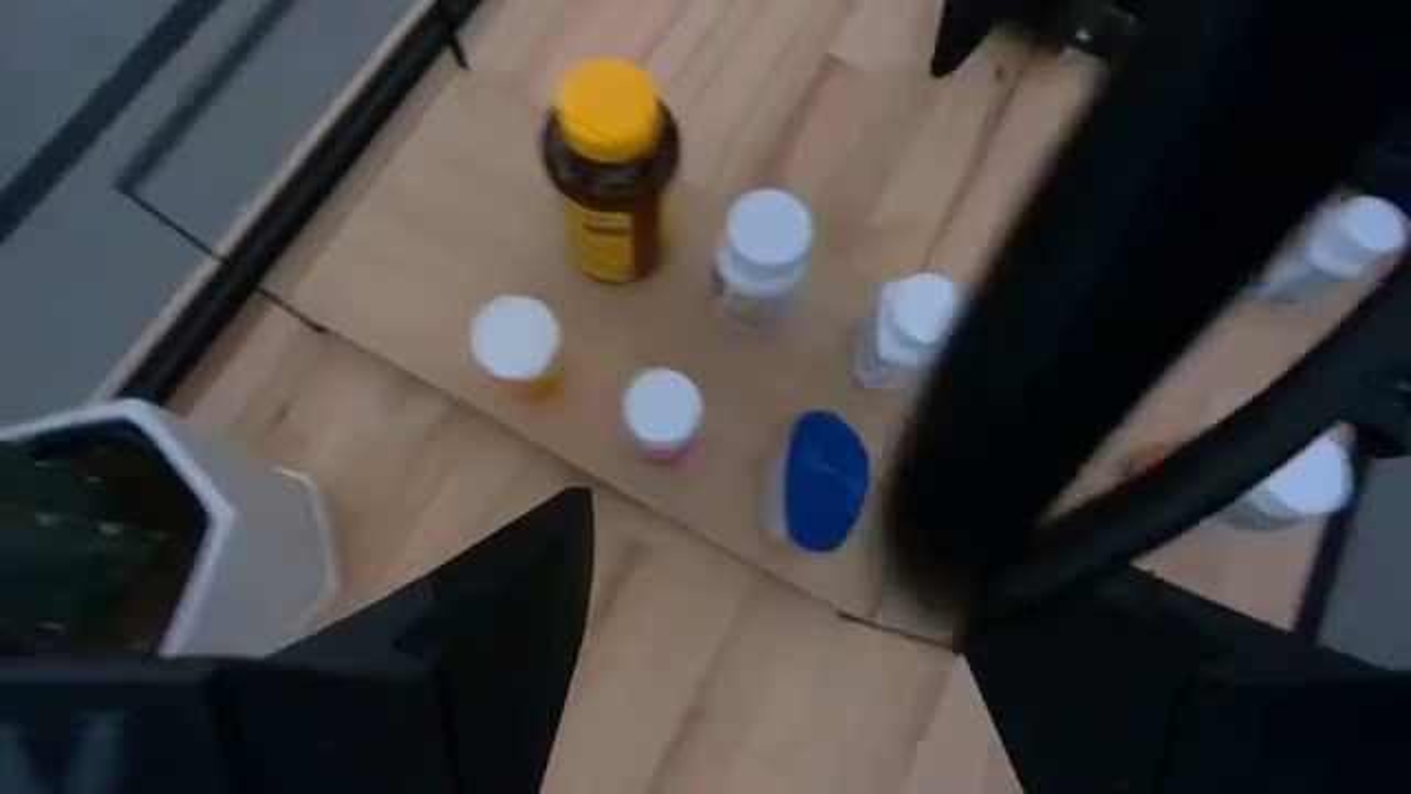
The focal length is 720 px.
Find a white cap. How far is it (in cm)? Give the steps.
Pixel: (664, 413)
Opposite edges: (663, 369), (663, 448)
Apparent size = 448 − 369 = 79 px
Real size ≈ 4.0 cm
Distance from the camera = focal length × real size / apparent size = 720 × 4.0 / 79 = 36.5 cm
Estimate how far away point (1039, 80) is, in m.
0.565
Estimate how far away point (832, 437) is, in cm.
35.0
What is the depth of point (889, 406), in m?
0.446
